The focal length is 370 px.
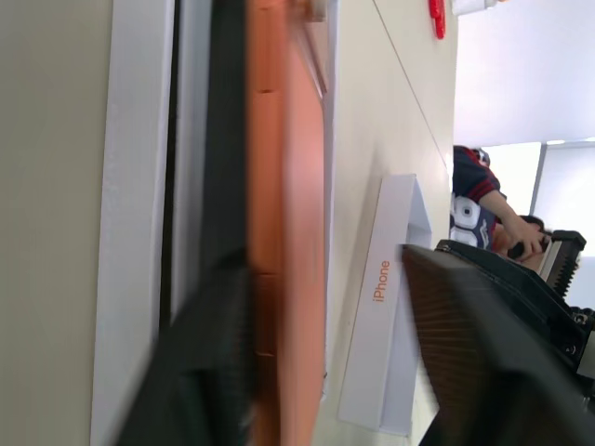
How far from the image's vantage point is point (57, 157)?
0.085m

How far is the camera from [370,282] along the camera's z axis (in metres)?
0.261

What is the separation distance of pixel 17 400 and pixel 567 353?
181 millimetres

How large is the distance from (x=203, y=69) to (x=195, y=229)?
1.80 inches

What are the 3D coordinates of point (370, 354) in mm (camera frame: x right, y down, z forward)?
(48, 86, 241)

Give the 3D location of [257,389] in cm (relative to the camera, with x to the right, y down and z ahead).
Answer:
(-0.8, 3.5, 7.7)

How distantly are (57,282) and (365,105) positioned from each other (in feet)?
0.762

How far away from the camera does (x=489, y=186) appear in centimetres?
98.3

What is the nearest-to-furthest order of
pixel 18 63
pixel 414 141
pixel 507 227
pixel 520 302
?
1. pixel 18 63
2. pixel 520 302
3. pixel 414 141
4. pixel 507 227

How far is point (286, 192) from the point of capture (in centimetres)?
8.1

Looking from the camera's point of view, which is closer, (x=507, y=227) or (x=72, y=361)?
(x=72, y=361)

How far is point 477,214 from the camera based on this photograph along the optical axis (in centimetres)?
97.8

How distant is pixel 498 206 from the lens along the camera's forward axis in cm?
96.1

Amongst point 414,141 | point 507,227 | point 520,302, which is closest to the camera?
point 520,302

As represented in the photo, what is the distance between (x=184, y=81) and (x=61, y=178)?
4.1 centimetres

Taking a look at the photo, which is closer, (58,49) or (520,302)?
(58,49)

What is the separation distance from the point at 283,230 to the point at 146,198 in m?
0.041

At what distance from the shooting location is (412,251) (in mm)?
96

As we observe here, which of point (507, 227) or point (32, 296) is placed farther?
point (507, 227)

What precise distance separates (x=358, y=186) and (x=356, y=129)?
0.127 feet

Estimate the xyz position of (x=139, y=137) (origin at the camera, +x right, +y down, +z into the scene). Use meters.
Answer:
(-0.041, -0.023, 0.096)

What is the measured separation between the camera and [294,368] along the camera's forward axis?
93mm

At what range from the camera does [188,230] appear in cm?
10.1
